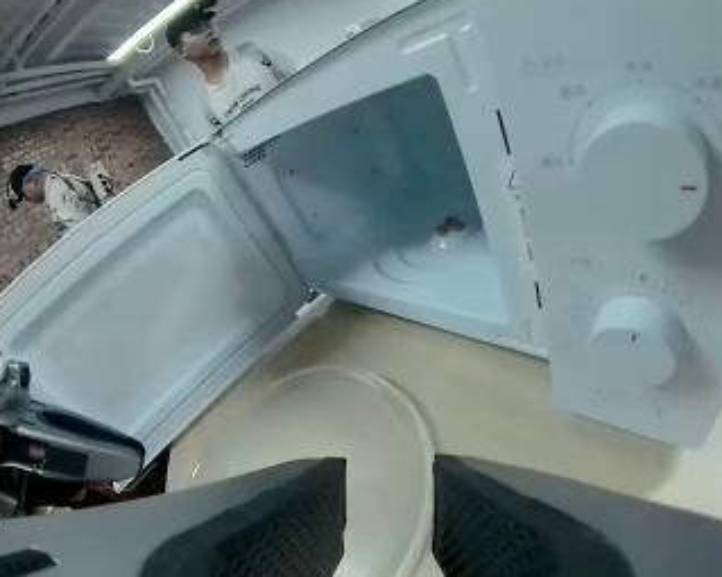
Does the surface at <225, 254> lie beyond 200 mm of the camera?
Answer: yep
In this picture, how far from the camera is the surface at <666, 281>? Measure in mm.
Answer: 94 mm
How far is the surface at <546, 195> from me, looking through this camera? Measure in mm.
Answer: 117 mm
How far back from the lens is the surface at <406, 293>? Measure in mm.
Answer: 333 mm
